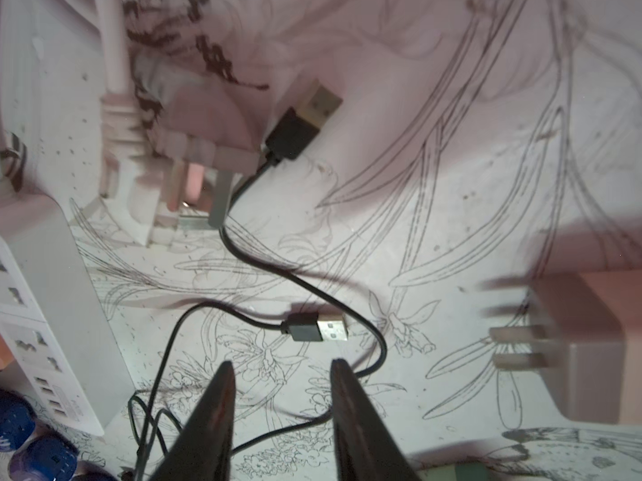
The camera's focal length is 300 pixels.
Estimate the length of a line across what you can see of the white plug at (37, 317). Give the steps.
Physical size: about 5.9 cm
Edge pixels: (3, 338), (91, 285)
Size in pixels = sqrt((91 - 3)^2 + (338 - 285)^2) = 103 px
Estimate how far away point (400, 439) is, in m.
0.170
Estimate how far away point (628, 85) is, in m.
0.083
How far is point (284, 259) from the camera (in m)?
0.140
